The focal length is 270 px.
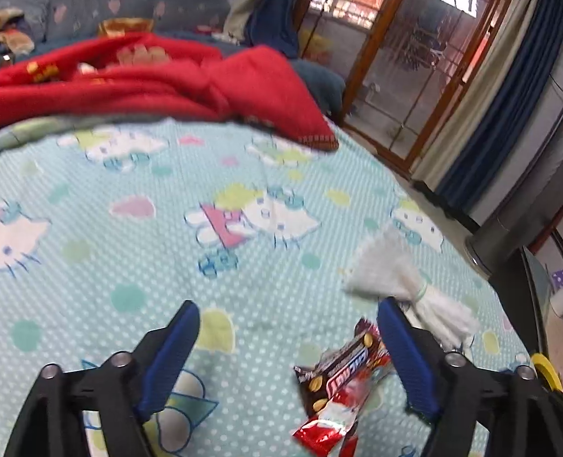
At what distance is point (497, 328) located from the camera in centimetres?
23.4

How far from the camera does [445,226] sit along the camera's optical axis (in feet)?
5.651

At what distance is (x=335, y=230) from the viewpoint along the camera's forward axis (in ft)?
0.865

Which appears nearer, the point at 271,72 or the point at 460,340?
the point at 460,340

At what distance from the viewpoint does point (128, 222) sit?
0.609 feet

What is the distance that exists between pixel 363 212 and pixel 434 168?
187.4cm

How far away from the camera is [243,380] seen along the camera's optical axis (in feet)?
0.440

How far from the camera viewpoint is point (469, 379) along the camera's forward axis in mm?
57

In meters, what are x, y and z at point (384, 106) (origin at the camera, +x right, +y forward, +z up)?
(0.898, 2.120, 1.083)

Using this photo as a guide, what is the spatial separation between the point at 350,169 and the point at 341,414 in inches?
12.96

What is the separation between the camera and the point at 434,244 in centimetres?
31.1

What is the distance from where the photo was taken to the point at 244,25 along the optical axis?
5.929 ft

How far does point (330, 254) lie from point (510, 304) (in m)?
1.113

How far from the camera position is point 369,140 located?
7.482 feet

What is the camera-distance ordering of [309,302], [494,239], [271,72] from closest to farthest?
[309,302]
[271,72]
[494,239]

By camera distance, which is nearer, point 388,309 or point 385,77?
point 388,309

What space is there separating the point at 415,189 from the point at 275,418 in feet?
7.112

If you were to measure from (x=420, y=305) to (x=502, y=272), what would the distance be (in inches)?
50.54

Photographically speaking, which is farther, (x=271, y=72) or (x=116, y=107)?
(x=271, y=72)

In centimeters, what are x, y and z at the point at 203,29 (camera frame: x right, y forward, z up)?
(-75.8, 204.4, 192.9)

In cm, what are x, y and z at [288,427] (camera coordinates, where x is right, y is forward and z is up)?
(0.4, 12.0, -10.8)

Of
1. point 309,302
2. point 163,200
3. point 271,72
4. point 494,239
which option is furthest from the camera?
point 494,239

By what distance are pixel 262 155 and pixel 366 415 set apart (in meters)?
0.288
